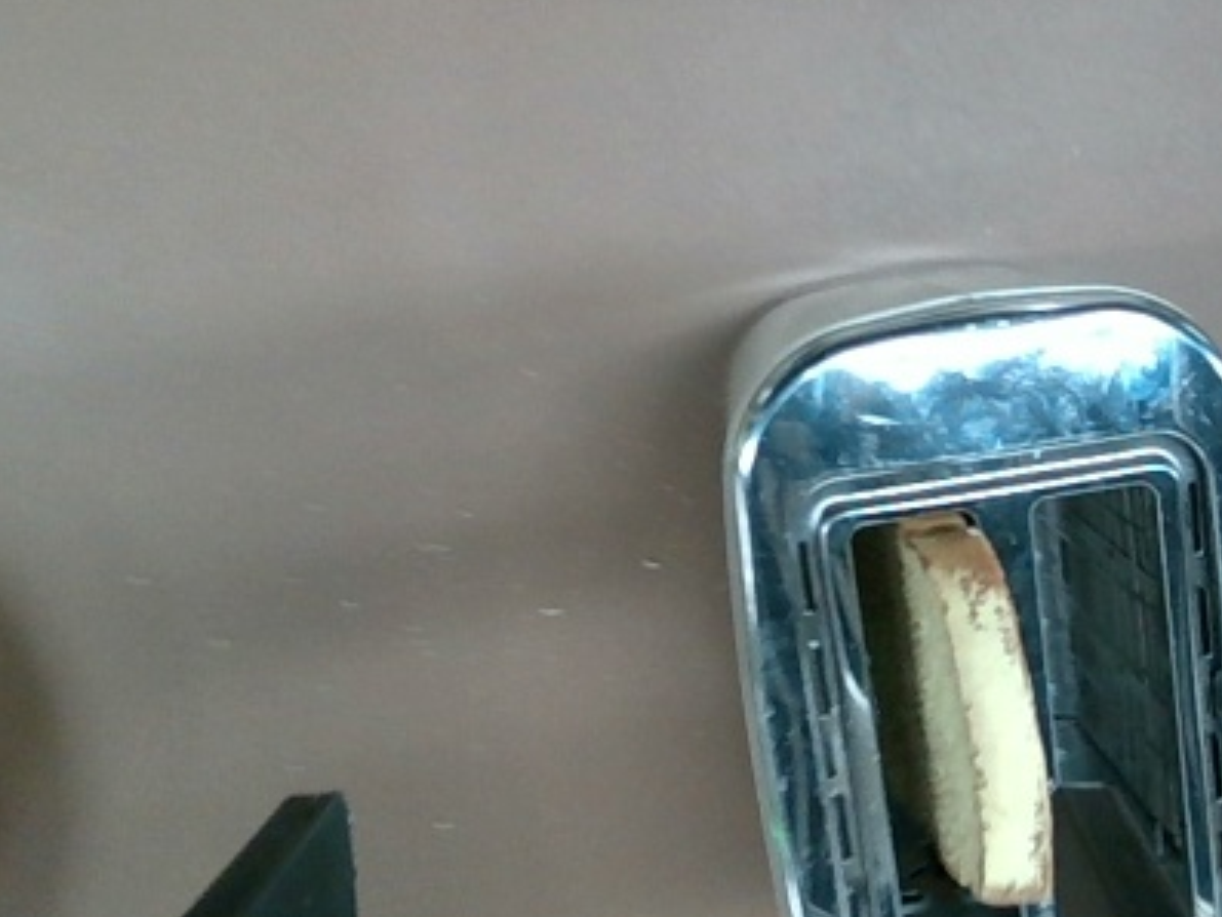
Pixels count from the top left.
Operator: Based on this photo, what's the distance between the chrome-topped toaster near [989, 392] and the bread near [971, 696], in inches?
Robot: 3.3 inches
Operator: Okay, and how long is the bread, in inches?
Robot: 4.4 inches
